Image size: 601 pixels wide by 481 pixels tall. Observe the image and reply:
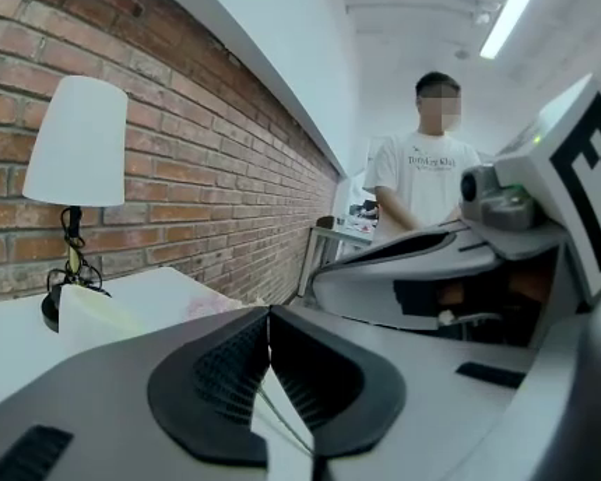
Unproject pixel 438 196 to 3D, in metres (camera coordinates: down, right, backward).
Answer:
(-0.157, 0.547, -0.765)

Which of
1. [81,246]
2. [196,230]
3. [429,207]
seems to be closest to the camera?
[81,246]

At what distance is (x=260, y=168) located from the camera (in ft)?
2.91

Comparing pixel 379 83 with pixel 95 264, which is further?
pixel 379 83

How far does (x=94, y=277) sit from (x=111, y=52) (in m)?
0.48

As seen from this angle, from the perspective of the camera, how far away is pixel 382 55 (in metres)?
2.16

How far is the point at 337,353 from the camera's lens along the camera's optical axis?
0.07 metres

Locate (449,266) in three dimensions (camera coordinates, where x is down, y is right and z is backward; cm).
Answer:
(1.2, 6.4, -8.4)

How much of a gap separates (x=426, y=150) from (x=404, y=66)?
272.4 centimetres

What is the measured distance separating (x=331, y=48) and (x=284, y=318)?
5.114 ft

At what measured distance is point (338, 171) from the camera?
250.8 centimetres

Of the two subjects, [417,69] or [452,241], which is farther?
[417,69]

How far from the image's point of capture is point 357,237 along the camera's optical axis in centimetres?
195.5

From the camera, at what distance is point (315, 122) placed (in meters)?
1.02

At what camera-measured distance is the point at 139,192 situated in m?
0.39

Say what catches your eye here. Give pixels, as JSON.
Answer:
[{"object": "vase", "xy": [90, 311]}]

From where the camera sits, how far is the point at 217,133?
575mm

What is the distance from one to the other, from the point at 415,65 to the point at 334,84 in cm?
214.8
